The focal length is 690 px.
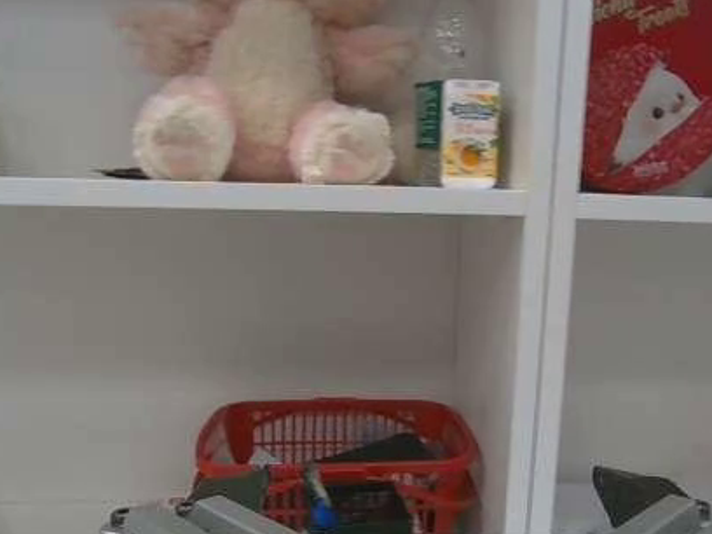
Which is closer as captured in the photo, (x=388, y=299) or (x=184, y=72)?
(x=184, y=72)

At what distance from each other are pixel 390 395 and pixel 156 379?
24.8 centimetres

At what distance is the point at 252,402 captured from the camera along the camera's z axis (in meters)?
0.714

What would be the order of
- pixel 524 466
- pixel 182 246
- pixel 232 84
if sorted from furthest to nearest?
1. pixel 182 246
2. pixel 232 84
3. pixel 524 466

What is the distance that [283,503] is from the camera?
0.563 meters

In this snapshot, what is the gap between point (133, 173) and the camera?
0.609 metres

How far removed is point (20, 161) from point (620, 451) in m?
0.711

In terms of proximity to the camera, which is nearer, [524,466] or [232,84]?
[524,466]

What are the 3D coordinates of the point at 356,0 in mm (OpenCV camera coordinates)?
(2, -231, 614)

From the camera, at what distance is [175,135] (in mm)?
489

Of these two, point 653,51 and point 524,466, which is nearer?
point 524,466

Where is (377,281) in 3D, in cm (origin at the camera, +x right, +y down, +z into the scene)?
(2.4, 1.7, 72.1)

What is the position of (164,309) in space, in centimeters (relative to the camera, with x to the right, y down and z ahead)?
(-19.5, 4.5, 71.3)

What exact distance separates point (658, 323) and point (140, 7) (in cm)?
60.6

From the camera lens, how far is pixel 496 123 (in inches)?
20.10

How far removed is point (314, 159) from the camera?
513 millimetres

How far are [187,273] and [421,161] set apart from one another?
276 millimetres

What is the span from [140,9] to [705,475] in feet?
2.526

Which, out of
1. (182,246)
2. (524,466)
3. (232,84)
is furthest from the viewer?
(182,246)

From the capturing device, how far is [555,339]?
1.617 feet

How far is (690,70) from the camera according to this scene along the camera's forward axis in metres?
0.634

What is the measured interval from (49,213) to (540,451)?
20.39 inches

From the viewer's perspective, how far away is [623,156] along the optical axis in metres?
0.640
